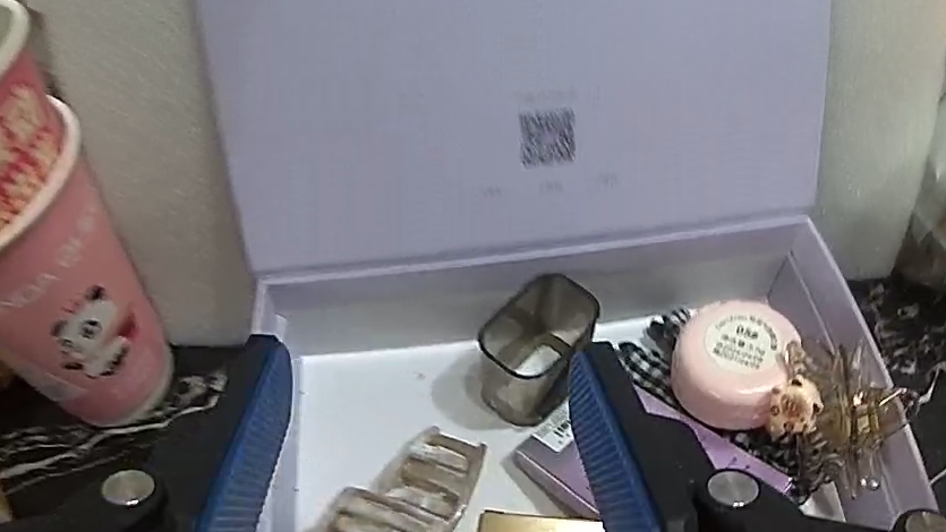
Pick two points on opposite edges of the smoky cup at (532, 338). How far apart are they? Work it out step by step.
Physical span ~ 5.9 cm
Edge pixels: (497, 413), (563, 274)
Span in pixels = sqrt((563 - 497)**2 + (413 - 274)**2) = 154 px
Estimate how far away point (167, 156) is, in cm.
24.6
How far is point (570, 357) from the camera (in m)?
0.240
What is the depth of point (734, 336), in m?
0.231
